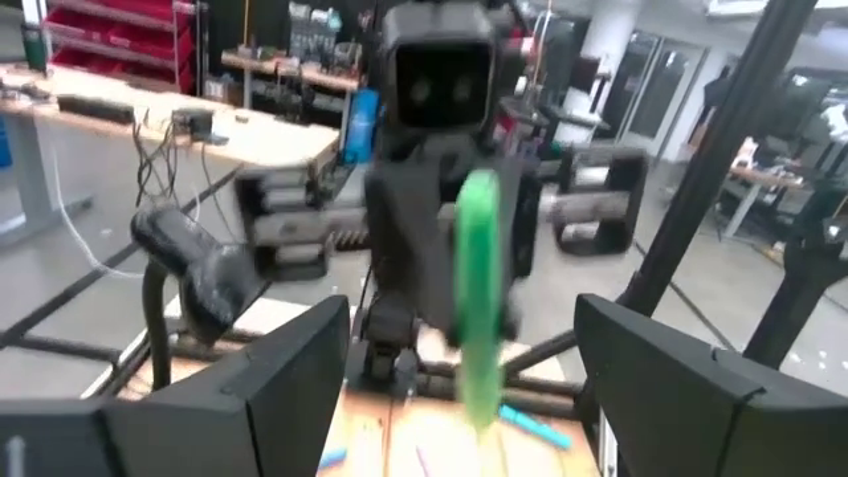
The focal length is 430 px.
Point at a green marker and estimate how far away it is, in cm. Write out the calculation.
Location: (478, 270)
Edges: (456, 301), (501, 301)
Span in the image = 501 − 456 = 45 px
Physical span ≈ 1.3 cm
Distance from the camera = focal length × physical span / span in the image = 430 × 1.3 / 45 = 12.4 cm
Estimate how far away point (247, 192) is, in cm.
17.5
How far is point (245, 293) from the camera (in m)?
0.44
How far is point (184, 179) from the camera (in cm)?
300.8
